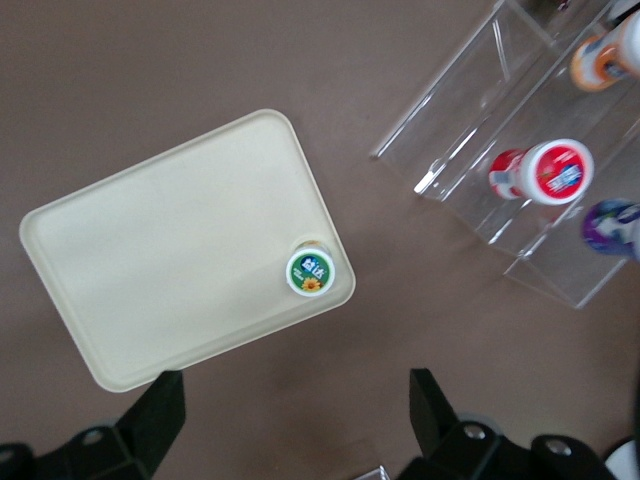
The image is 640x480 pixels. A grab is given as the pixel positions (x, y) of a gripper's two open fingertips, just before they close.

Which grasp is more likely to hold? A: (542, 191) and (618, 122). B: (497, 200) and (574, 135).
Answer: B

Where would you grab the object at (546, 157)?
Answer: [[540, 131], [541, 214]]

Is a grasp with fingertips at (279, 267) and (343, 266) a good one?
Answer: Yes

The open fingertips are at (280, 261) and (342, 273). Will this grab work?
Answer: Yes

